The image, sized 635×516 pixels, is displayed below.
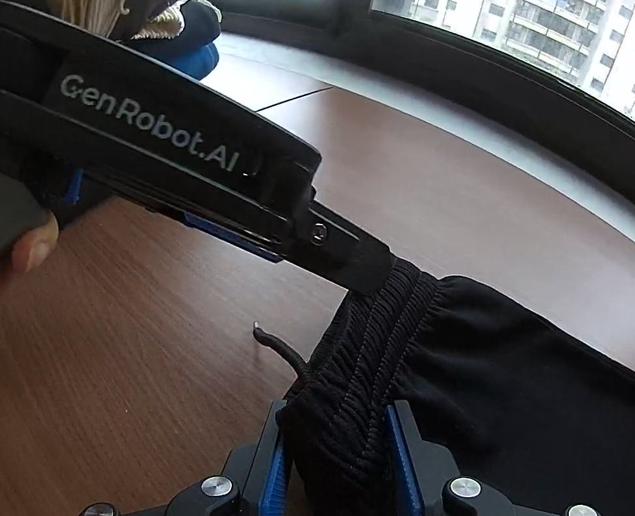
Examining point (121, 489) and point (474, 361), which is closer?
point (121, 489)

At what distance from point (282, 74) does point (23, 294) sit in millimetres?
424

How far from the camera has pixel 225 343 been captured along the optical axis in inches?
7.75

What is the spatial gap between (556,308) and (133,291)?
0.276 metres

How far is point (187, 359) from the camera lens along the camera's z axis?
7.37 inches

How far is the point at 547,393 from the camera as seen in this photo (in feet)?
0.607

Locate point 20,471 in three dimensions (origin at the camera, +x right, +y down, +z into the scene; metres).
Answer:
(-0.145, 0.095, 0.132)

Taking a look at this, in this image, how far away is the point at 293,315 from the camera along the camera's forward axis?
21.5 centimetres

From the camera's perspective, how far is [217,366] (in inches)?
7.34

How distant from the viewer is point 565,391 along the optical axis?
0.187 metres

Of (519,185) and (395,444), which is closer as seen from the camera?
(395,444)

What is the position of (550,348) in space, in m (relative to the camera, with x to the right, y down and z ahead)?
(0.137, 0.051, 0.204)

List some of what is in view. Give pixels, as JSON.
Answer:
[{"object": "bunched elastic waistband", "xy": [367, 364]}]

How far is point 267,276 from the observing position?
234mm

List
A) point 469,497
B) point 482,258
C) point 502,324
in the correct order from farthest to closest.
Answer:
point 482,258
point 502,324
point 469,497

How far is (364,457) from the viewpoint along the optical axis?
10.8 cm

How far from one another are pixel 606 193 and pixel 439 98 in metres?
0.271

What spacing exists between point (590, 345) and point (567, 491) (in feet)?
0.375
